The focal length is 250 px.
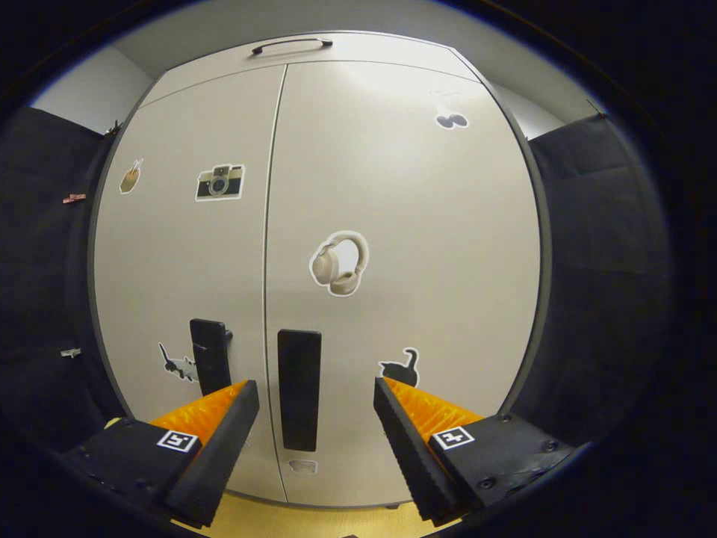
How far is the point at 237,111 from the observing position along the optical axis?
0.567ft

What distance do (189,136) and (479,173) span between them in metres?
0.295

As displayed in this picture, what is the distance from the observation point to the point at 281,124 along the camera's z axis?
0.176 m

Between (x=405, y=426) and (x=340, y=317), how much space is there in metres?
0.112

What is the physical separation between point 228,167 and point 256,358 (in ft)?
0.644

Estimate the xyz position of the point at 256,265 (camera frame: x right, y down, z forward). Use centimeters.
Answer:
(-8.1, -0.3, 17.8)

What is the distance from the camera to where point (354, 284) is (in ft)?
0.598

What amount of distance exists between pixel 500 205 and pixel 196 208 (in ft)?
0.908

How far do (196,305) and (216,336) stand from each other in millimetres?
55

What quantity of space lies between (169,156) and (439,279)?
302 millimetres

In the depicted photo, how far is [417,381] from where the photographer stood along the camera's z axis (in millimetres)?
187

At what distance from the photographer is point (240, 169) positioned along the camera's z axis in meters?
0.175

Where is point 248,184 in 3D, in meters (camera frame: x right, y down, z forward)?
(-0.090, -0.083, 0.176)

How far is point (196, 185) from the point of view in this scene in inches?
6.81

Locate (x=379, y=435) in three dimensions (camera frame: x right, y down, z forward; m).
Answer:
(0.031, 0.191, 0.189)

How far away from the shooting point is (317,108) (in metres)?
0.177

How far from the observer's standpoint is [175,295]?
0.174 m

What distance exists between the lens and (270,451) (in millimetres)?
185
